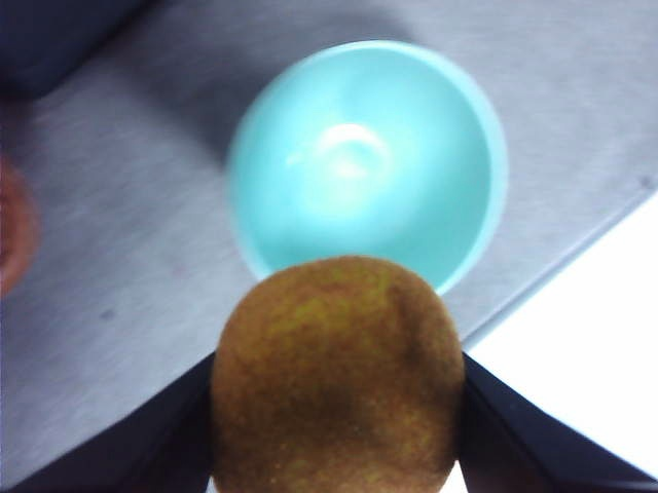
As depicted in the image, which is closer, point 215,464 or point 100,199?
point 215,464

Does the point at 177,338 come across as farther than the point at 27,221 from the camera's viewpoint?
Yes

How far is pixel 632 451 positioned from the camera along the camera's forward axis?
0.33 meters

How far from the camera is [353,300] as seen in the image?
88 millimetres

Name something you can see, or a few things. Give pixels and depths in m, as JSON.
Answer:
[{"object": "bowl", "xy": [365, 165], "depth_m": 0.256}, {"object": "golden fruit", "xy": [338, 378], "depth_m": 0.082}]

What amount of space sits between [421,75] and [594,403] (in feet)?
0.82

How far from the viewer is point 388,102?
0.23m

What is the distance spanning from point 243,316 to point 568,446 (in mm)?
60

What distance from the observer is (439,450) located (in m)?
0.09

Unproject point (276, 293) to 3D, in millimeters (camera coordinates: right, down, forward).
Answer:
(-12, 9, 90)

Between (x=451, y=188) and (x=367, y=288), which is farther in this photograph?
(x=451, y=188)

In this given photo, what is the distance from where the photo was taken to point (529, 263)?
0.935ft

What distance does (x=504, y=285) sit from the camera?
11.25 inches

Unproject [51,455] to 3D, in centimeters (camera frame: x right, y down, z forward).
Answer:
(-16.4, 12.0, 26.9)

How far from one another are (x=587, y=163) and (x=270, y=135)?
18.7 cm

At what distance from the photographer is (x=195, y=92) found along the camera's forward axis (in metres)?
0.24

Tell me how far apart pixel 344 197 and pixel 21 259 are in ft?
0.50

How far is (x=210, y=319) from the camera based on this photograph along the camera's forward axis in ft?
0.87
